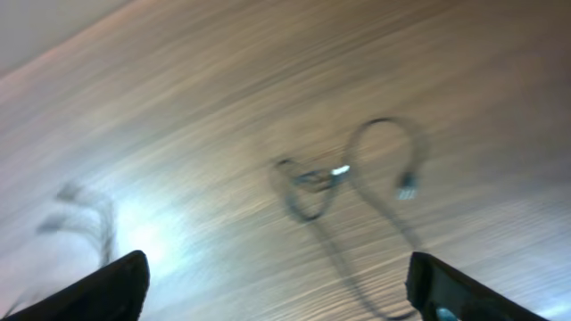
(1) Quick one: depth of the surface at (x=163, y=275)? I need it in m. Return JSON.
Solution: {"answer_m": 0.394}
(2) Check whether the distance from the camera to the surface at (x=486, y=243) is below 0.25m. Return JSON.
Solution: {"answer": false}
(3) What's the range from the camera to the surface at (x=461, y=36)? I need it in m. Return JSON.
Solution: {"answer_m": 0.365}
